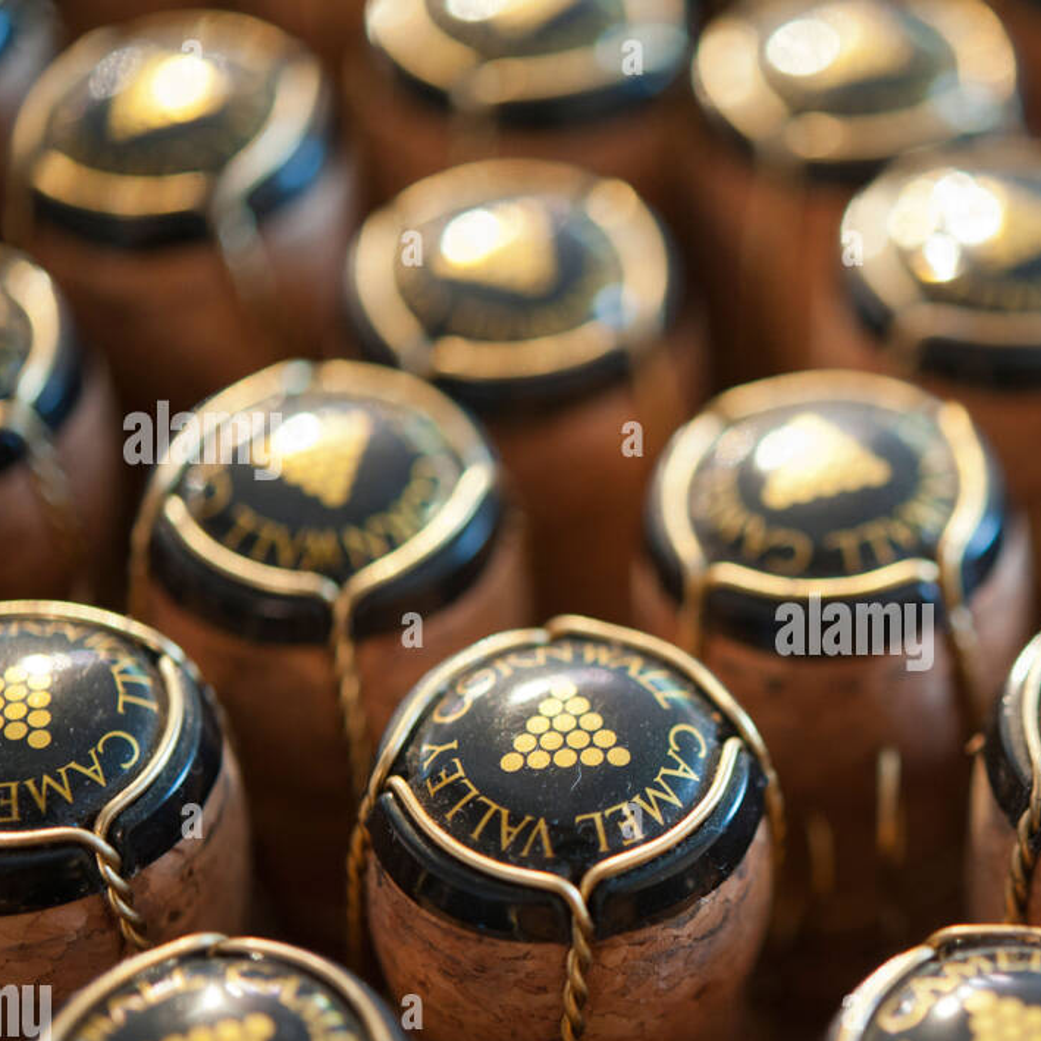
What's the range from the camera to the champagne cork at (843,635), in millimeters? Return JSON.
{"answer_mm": 227}
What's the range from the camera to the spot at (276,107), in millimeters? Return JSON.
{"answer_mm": 275}
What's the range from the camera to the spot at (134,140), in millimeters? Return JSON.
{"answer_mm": 266}
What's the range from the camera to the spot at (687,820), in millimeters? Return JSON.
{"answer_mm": 208}
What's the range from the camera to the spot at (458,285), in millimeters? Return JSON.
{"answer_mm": 256}
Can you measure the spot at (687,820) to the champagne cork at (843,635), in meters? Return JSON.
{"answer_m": 0.027}
